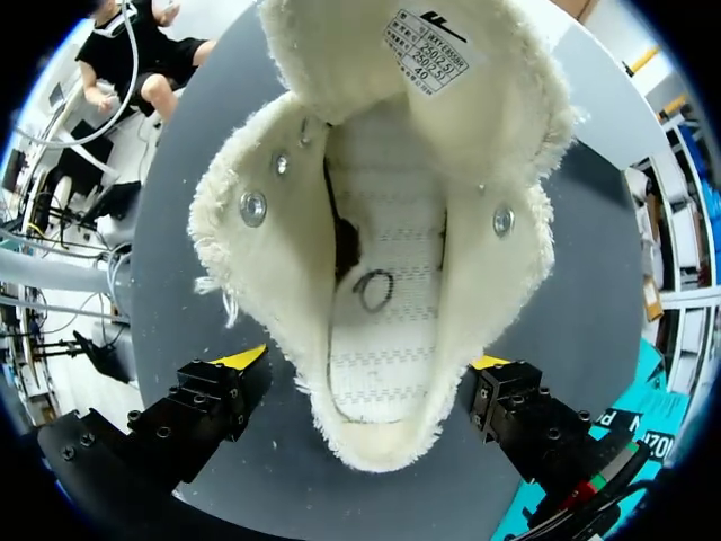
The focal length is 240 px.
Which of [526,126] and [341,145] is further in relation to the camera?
[341,145]

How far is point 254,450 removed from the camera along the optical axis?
12.7 cm

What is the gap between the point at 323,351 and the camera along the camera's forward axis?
0.114 metres

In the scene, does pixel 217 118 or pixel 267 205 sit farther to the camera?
pixel 217 118

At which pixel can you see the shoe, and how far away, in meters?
[382,249], 0.140 meters

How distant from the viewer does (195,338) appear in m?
0.134

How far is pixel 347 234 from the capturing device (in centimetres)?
13.9

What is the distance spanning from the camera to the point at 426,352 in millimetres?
131

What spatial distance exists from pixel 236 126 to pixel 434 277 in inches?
7.64

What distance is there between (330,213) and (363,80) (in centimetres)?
7.8

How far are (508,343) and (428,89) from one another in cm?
16.8

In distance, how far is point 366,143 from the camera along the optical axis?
0.495ft

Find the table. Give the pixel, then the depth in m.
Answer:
(181, 225), 0.142 m

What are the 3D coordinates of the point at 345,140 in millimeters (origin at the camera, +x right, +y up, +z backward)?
(-11, 88, -149)

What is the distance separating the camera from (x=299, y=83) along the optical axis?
5.2 cm

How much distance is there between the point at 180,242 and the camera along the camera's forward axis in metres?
0.141

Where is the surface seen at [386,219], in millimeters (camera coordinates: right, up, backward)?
(16, 30, -144)

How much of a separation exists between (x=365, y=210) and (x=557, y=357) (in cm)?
20.7

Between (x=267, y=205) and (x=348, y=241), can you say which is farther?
(x=348, y=241)
